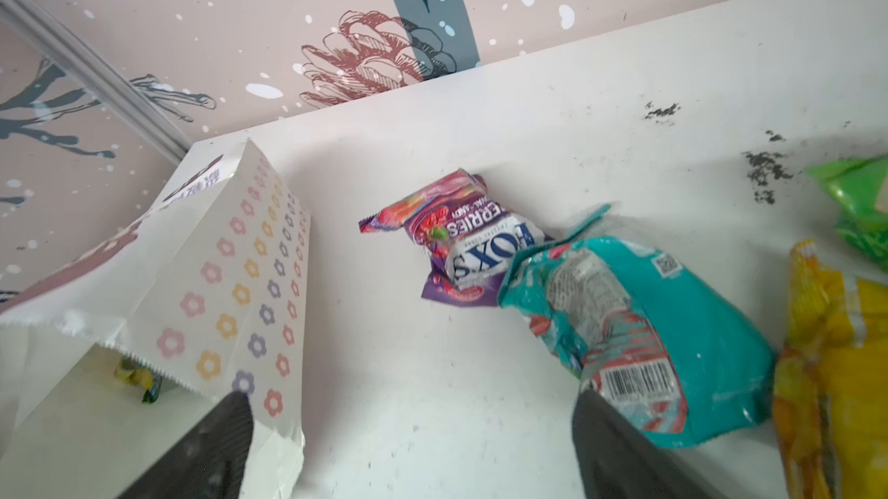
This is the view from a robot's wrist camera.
Give the distance from the end effector fingertips to the teal packet. Use a full sentence. -> Distance from the claw tips to the teal packet is estimated at 167 mm.
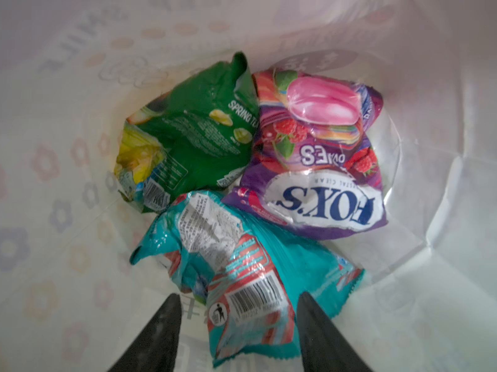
Give the distance from the end effector fingertips to the candy packet located at 312,186. Use a full sentence. -> Distance from the claw tips to the candy packet located at 312,186 is estimated at 78 mm.
